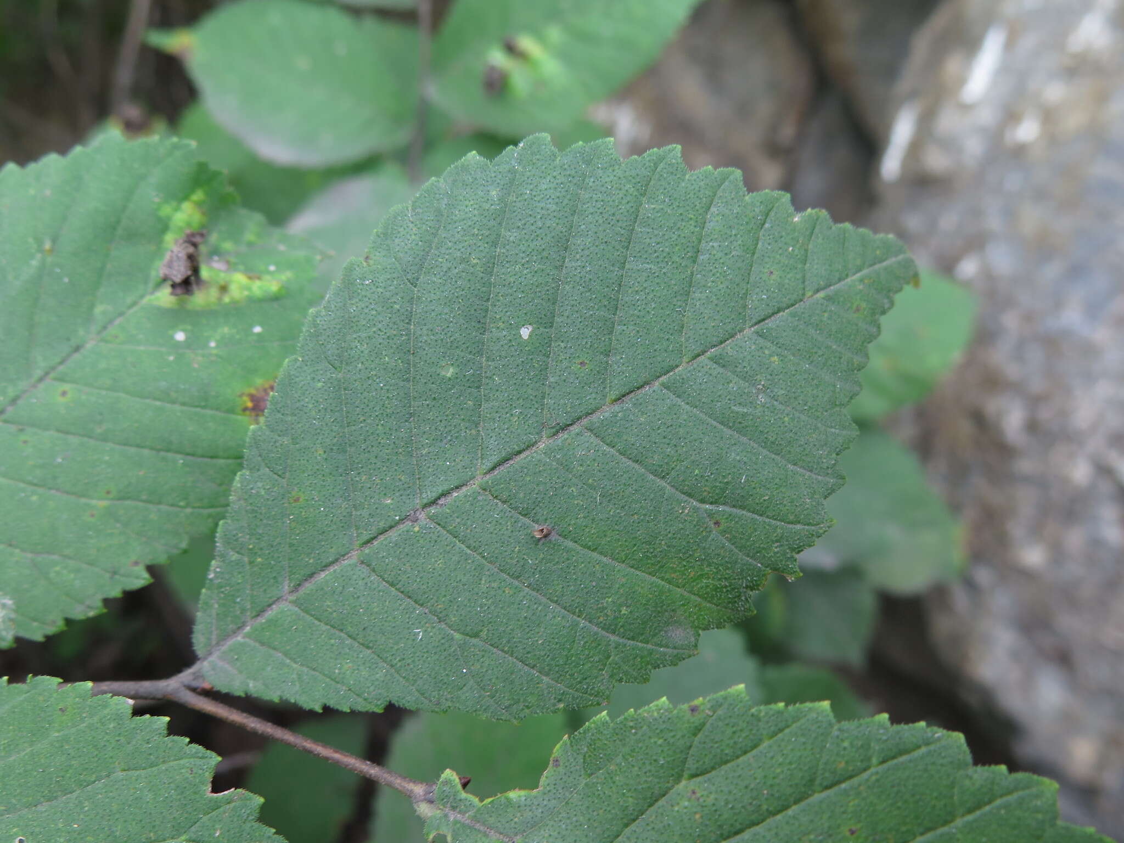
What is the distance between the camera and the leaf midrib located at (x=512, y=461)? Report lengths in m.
about 0.081 m
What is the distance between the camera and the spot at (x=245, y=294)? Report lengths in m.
about 0.093 m
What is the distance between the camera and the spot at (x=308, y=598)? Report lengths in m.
about 0.084 m
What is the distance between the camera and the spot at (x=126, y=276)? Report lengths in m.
about 0.092 m
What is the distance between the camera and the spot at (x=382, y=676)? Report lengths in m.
about 0.083 m
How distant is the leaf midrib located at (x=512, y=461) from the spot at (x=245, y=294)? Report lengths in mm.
about 32 mm
